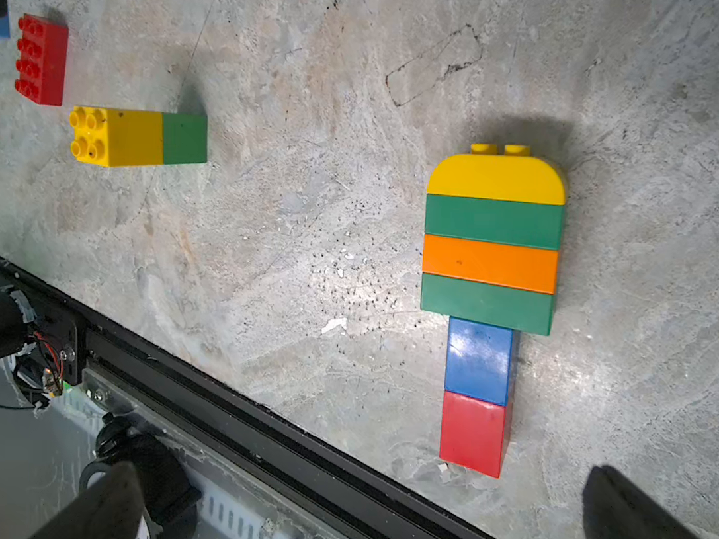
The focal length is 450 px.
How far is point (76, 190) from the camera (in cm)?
41.0
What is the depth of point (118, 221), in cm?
39.0
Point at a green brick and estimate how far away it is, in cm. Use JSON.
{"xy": [487, 303], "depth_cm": 21.9}
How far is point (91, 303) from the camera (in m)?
0.427
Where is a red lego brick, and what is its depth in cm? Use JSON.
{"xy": [42, 44], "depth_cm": 37.2}
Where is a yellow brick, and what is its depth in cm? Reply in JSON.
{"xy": [116, 135], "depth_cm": 26.9}
